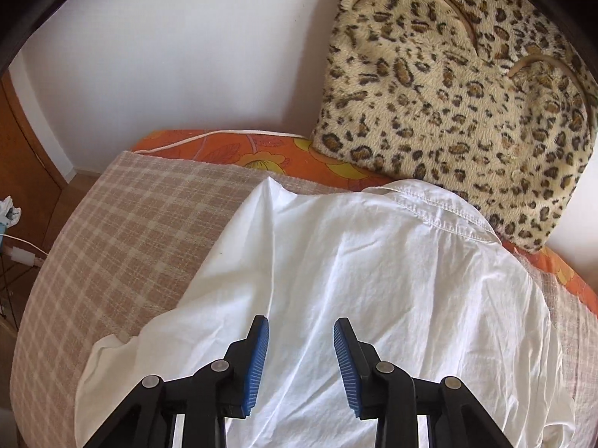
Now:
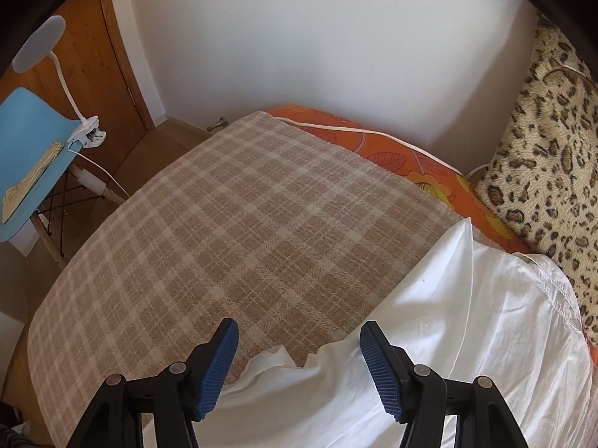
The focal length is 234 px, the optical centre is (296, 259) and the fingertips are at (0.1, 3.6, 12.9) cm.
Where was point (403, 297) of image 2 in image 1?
[204, 274]
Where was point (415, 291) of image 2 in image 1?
[215, 264]
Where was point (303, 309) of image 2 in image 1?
[147, 307]
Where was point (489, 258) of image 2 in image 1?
[322, 206]
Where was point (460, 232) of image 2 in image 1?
[257, 194]
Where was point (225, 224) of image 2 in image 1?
[98, 260]
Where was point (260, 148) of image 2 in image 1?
[121, 186]
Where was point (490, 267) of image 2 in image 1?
[321, 214]
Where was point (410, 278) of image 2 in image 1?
[211, 254]
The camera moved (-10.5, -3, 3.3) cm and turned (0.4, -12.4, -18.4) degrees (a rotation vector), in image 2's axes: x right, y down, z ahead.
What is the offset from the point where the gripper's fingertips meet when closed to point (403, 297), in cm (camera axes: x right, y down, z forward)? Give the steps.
Same point in image 1: (204, 274)
Lens distortion: too large to triangulate
Depth by eye ≈ 14.6 cm
Right of the camera ≈ 7.3 cm
Down from the camera ≈ 2.6 cm
Offset = (right, down, depth) − fingertips = (7.3, 2.6, 14.6) − (0.1, 3.6, 12.9) = (7.2, -1.0, 1.7) cm
Would the fingertips close on that exact spot? no
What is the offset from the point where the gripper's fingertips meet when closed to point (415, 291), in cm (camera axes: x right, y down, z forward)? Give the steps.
Same point in image 1: (215, 264)
Lens distortion: too large to triangulate
Depth by eye ≈ 14.7 cm
Right of the camera ≈ 8.3 cm
Down from the camera ≈ 2.2 cm
Offset = (right, down, depth) − fingertips = (8.3, 2.2, 14.7) − (0.1, 3.6, 12.9) = (8.2, -1.4, 1.8) cm
Would the fingertips close on that exact spot? no
